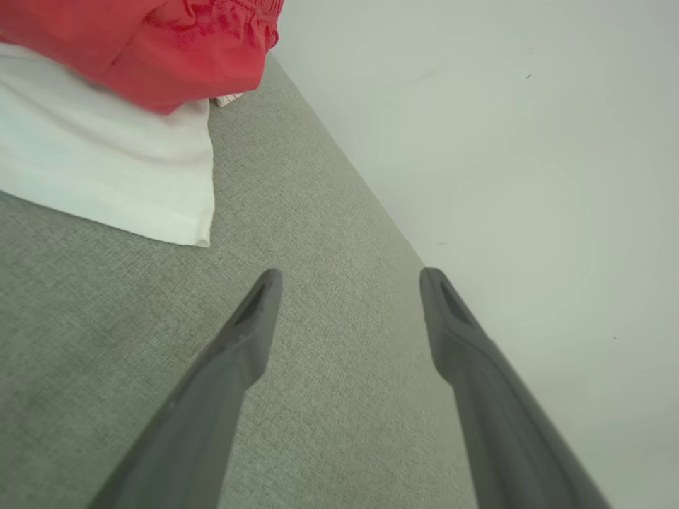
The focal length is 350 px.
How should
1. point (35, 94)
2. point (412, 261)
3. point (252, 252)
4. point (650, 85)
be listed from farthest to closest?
point (650, 85)
point (412, 261)
point (252, 252)
point (35, 94)

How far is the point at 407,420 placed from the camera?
0.270 meters

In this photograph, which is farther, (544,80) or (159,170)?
(544,80)

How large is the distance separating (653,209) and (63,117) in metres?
0.797

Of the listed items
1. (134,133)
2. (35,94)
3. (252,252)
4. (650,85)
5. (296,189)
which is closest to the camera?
(35,94)

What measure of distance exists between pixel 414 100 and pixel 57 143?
20.70 inches

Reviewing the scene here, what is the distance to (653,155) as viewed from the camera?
1.756ft

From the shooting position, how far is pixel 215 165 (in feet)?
0.750

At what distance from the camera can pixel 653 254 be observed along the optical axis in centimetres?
61.2

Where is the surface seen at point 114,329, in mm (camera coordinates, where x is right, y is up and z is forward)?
(-96, -32, 145)

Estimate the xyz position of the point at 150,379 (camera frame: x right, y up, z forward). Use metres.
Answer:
(-0.082, -0.055, 0.147)

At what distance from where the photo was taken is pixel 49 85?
6.07 inches

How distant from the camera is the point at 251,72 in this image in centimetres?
19.1

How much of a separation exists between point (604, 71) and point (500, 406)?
0.642 meters

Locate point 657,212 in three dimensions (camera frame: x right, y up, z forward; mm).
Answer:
(561, 75, 574)

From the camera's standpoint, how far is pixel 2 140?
5.37 inches

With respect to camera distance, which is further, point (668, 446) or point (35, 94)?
point (668, 446)

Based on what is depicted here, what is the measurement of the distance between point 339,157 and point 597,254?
549 mm

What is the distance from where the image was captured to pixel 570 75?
1.669ft

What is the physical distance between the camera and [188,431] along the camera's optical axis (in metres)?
0.060

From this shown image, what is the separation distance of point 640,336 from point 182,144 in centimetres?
92.5

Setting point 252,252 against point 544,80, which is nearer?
point 252,252

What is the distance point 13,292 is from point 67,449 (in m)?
0.061
